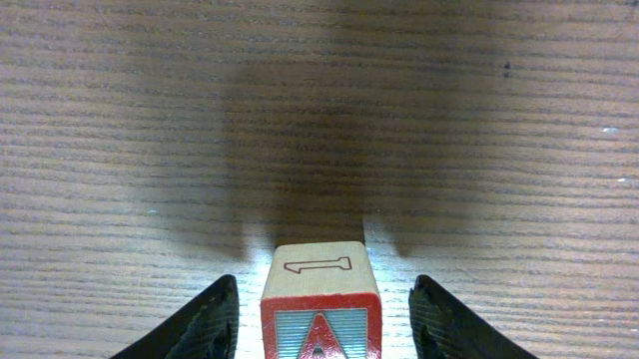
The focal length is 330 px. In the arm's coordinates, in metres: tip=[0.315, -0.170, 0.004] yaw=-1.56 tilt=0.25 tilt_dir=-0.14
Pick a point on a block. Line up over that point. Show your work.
Block: pixel (319, 274)
Going straight down, the gripper lands at: (318, 294)
Offset right in the image ≈ 0.000 m
Offset up in the image ≈ 0.010 m
Image right, in the arm's axes = (cos(yaw), sin(yaw)) = (cos(-1.56), sin(-1.56)) = (0.011, -1.000)
Image up, in the arm's axes = (-sin(yaw), cos(yaw)) = (1.000, 0.011)
Move = offset right · image right + offset up · image up = 0.000 · (0.011, -1.000) + 0.010 · (1.000, 0.011) = (0.010, 0.000) m
New position = tip + move = (0.315, -0.170) + (0.010, 0.000) = (0.325, -0.170) m
Distance to move = √(0.010² + 0.000²) = 0.010 m
Lined up to begin with (within 0.02 m)? 0.010 < 0.02, so yes
